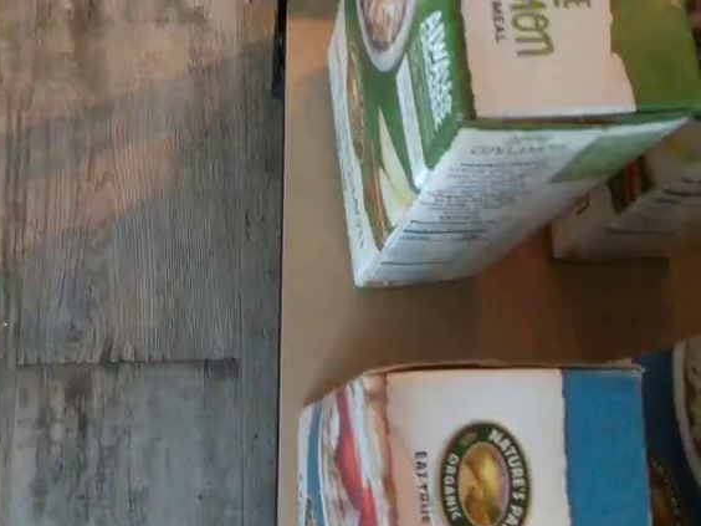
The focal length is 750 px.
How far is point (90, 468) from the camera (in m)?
0.438
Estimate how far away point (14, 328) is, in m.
0.452
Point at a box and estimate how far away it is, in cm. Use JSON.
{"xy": [486, 112], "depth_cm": 18.5}
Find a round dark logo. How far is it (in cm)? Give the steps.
Location: (484, 475)
Edge pixels: (439, 490), (529, 482)
Size in pixels = sqrt((529 - 439)^2 + (490 - 482)^2) = 90 px
Physical size ≈ 2.1 cm
Distance = focal length * physical size / size in pixels = 750 * 2.1 / 90 = 17.5 cm
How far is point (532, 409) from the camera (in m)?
0.175
